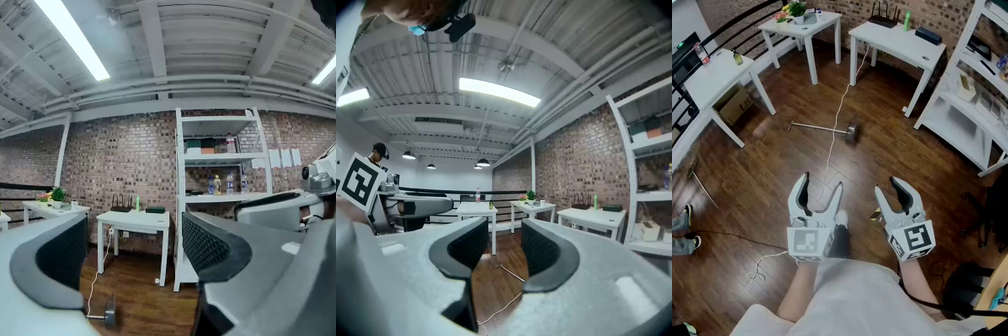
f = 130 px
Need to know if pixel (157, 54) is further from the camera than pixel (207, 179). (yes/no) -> No
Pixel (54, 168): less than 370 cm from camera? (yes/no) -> Yes
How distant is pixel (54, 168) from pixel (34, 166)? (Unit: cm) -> 78 cm
